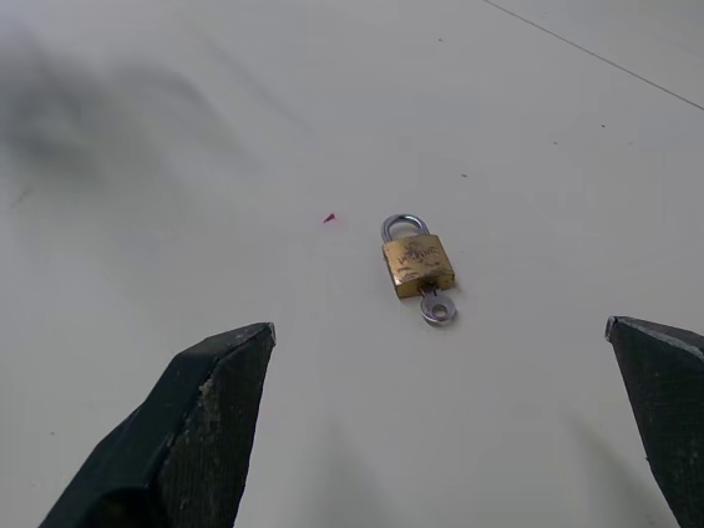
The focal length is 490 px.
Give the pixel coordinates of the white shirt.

I can't answer that: there isn't a white shirt in the photo.

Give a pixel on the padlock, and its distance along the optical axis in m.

(418, 263), 0.192 metres

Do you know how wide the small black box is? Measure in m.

I can't tell, because I don't see any small black box.

